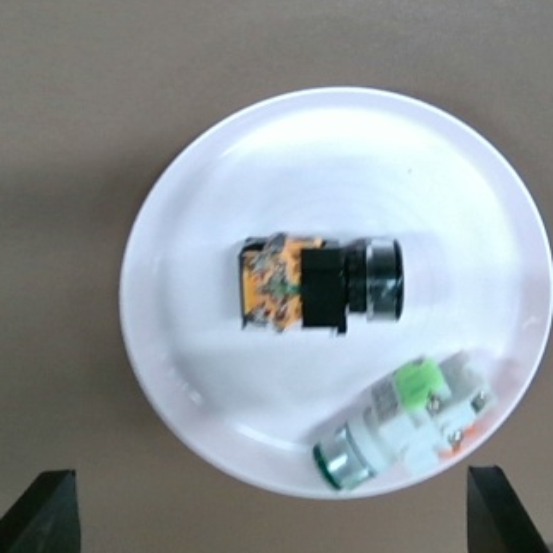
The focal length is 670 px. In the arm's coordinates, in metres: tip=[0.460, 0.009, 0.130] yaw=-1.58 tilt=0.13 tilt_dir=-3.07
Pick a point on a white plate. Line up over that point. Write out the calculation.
White plate: at (339, 163)
Going straight down, the gripper lands at: (283, 320)
Offset right in the image ≈ 0.024 m
Offset up in the image ≈ 0.060 m
Image right, in the arm's axes = (cos(yaw), sin(yaw)) = (cos(-1.58), sin(-1.58)) = (-0.009, -1.000)
Image up, in the arm's axes = (-sin(yaw), cos(yaw)) = (1.000, -0.009)
Move = offset right × image right + offset up × image up = 0.024 × (-0.009, -1.000) + 0.060 × (1.000, -0.009) = (0.060, -0.025) m
New position = tip + move = (0.460, 0.009) + (0.060, -0.025) = (0.520, -0.016) m
Length of the move = √(0.060² + (-0.025)²) = 0.065 m
Lined up before moving (within 0.02 m)? 0.065 ≥ 0.02, so no
